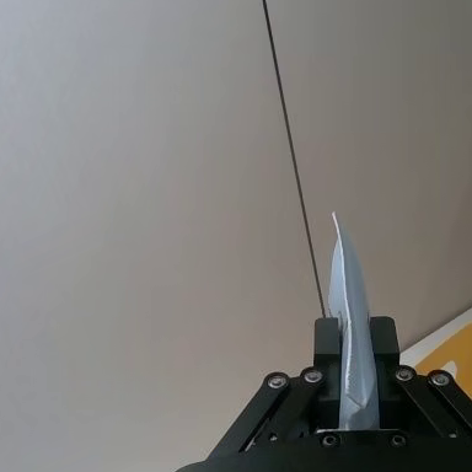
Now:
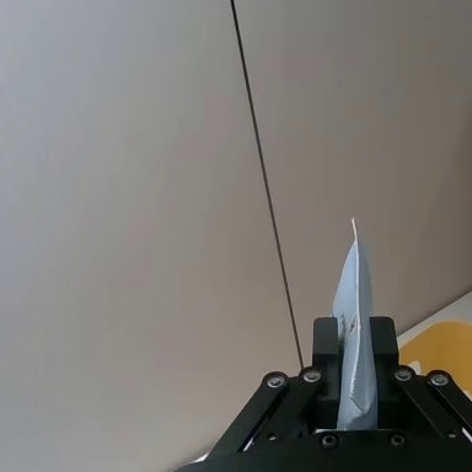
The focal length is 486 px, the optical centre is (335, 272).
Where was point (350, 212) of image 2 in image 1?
[381, 210]
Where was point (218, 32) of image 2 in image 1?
[250, 33]
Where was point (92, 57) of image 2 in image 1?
[129, 61]
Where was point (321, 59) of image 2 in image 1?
[351, 57]
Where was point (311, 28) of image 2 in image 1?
[342, 26]
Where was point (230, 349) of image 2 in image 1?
[263, 349]
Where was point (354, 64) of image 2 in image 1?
[384, 61]
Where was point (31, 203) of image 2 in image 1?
[71, 207]
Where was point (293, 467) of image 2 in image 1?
on the gripper
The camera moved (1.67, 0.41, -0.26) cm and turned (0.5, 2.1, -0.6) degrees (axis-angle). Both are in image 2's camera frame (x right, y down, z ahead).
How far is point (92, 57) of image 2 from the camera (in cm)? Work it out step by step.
Same point in image 1: (129, 61)
Lens distortion: small
Corrected for the turn = (129, 61) rotated by (-0.5, -2.1, 0.6) degrees = (111, 60)
Parallax in x = 111 - 92 = 19 px
Pixels from centre = 111 - 335 = -224 px
Depth = (focal length * move right - pixels from centre * move ahead) / parallax = (486 * 1.67 - (-224) * (-0.26)) / 19 = (811.62 - 58.24) / 19 = 753.38 / 19 = 39.7 cm
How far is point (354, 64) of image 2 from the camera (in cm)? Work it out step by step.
Same point in image 1: (384, 61)
Lens distortion: small
Corrected for the turn = (384, 61) rotated by (-0.5, -2.1, 0.6) degrees = (368, 67)
Parallax in x = 368 - 354 = 14 px
Pixels from centre = 368 - 335 = 33 px
Depth = (focal length * move right - pixels from centre * move ahead) / parallax = (486 * 1.67 - 33 * (-0.26)) / 14 = (811.62 - (-8.58)) / 14 = 820.2 / 14 = 58.6 cm
